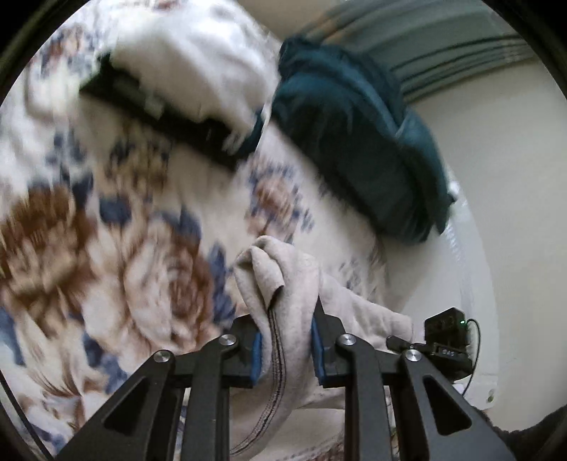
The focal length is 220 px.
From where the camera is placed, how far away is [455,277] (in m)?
0.721

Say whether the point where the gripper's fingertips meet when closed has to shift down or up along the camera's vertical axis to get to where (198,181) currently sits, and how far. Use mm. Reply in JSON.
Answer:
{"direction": "up", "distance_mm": 119}

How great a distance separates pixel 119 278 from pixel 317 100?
0.544m

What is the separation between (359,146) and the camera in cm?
51.9

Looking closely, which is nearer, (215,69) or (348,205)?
(215,69)

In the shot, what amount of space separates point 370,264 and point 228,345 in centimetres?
71.0

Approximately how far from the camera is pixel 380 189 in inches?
24.39

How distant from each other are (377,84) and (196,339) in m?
0.816

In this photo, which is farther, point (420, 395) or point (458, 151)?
point (458, 151)

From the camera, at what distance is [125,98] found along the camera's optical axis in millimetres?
183

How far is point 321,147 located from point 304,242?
26.7cm

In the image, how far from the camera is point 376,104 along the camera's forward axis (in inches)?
18.81

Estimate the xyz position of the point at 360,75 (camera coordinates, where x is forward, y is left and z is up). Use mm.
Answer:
(499, -238, 508)

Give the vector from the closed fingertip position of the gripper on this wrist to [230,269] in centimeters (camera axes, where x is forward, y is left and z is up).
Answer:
(16.3, 7.5, -0.9)

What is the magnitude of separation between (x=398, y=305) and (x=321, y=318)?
2.968 ft

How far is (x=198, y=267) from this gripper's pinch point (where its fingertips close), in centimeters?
16.7

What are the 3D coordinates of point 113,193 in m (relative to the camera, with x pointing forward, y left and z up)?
(0.185, 0.194, 0.052)

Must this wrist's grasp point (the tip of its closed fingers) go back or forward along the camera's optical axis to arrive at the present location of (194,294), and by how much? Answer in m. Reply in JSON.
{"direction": "forward", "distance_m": 0.110}

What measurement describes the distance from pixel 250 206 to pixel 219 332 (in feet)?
0.676

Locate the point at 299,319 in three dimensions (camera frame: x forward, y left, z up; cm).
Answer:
(9.0, -0.6, -3.6)

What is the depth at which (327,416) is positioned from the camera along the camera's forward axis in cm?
34.6

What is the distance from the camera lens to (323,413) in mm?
342

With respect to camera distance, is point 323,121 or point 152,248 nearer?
point 152,248

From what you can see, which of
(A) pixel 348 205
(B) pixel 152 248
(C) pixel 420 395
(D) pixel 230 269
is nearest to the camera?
(C) pixel 420 395

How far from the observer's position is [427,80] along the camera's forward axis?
102.1cm

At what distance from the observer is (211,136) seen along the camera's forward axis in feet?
0.913

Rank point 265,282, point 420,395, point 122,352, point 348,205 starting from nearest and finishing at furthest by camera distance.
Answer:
point 420,395, point 265,282, point 122,352, point 348,205
